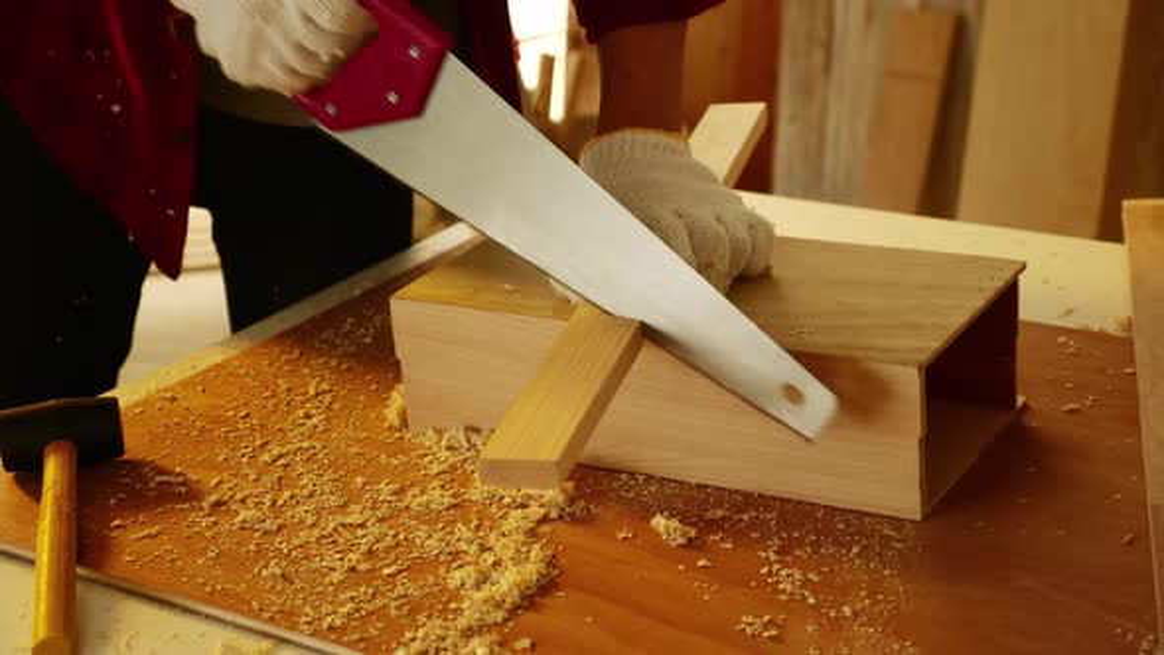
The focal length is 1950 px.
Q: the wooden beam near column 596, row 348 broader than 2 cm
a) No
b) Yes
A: b
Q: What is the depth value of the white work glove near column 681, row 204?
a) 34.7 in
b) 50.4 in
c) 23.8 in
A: b
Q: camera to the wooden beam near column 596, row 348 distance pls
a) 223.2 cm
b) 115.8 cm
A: b
